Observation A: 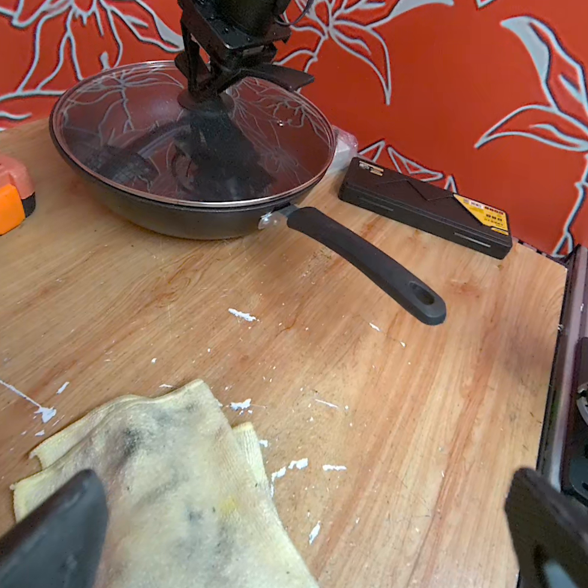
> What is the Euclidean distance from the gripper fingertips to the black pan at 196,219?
0.329 m
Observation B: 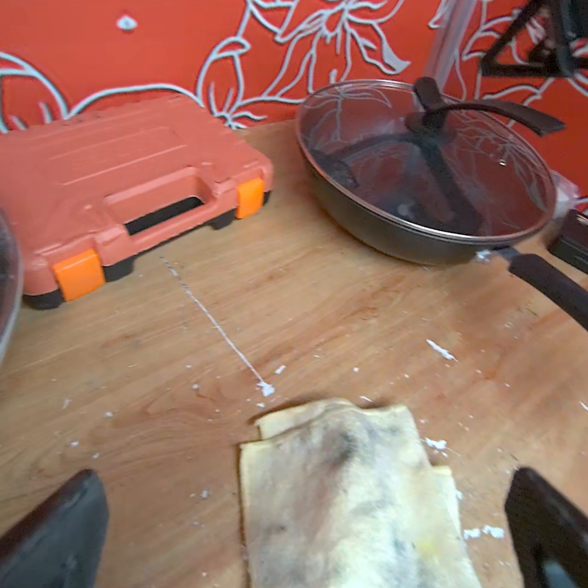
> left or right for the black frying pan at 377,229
Right
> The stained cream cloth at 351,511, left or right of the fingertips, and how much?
Right by 0.029 m
